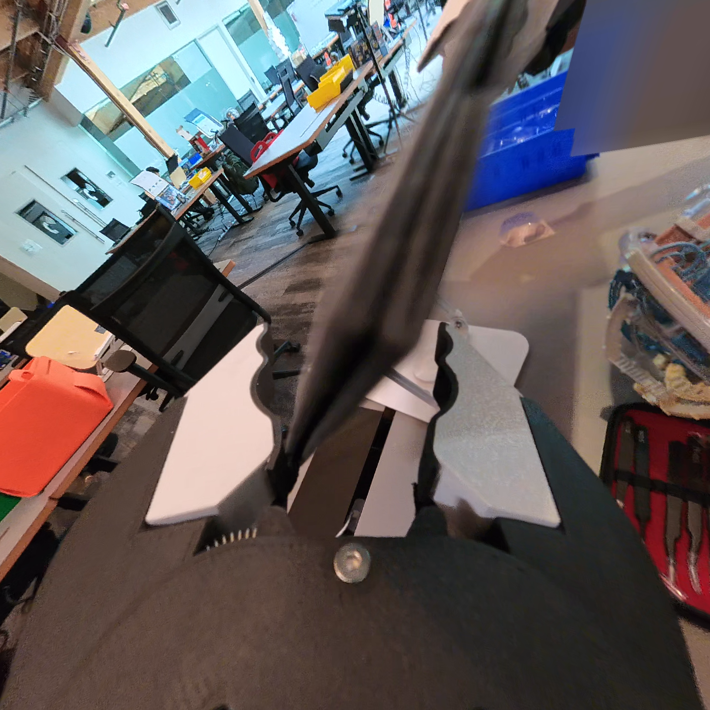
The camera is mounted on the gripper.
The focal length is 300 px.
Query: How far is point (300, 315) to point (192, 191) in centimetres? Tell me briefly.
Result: Estimated: 325.1 centimeters.
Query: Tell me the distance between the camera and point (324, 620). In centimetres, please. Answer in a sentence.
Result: It's 4.3 centimeters away.
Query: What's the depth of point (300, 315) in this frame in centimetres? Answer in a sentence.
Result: I'd estimate 223.3 centimeters.
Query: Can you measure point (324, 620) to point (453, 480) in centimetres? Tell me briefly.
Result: roughly 3.7 centimeters
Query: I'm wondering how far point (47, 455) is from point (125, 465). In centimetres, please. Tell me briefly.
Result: 154.1 centimeters or so.
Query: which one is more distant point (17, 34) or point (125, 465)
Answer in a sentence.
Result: That would be point (17, 34).
